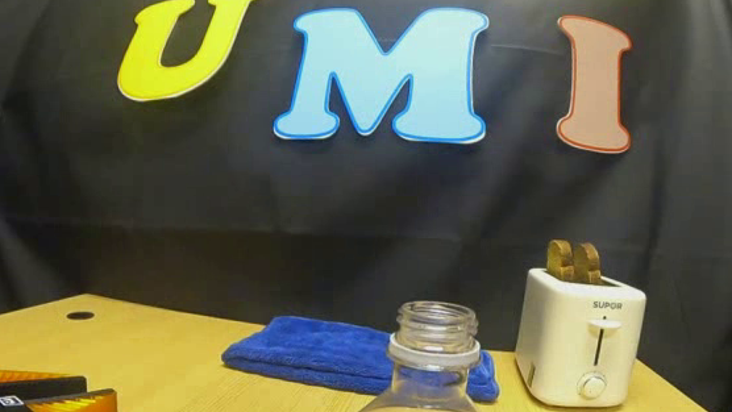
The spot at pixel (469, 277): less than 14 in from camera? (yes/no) No
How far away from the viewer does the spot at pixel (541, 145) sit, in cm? Approx. 61.8 cm
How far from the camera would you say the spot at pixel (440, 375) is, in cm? Approx. 11.7 cm
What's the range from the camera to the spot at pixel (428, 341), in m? Approx. 0.120 m
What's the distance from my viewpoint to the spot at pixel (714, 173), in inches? Approx. 21.4 in
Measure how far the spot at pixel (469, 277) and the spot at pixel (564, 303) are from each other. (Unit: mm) Approx. 216 mm
